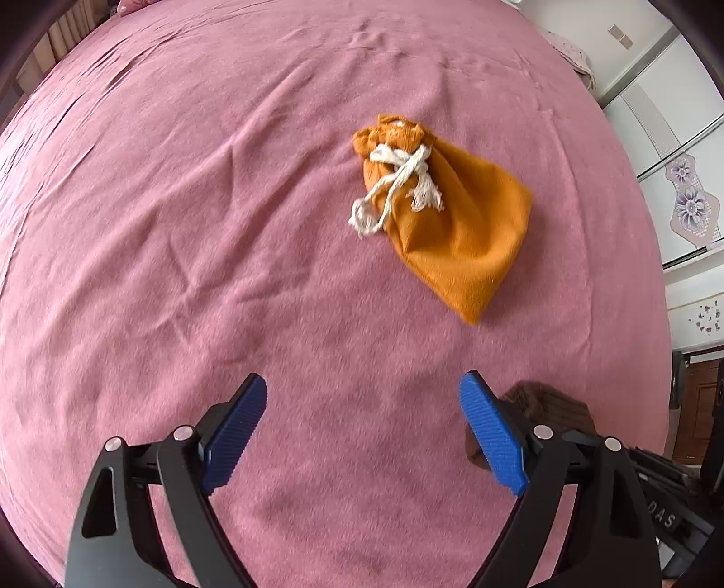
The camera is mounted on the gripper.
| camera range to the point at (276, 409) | 143 mm |
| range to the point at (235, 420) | 82 mm |
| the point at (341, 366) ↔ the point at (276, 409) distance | 45 mm |
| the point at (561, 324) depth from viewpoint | 186 mm |
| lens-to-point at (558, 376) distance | 176 mm |
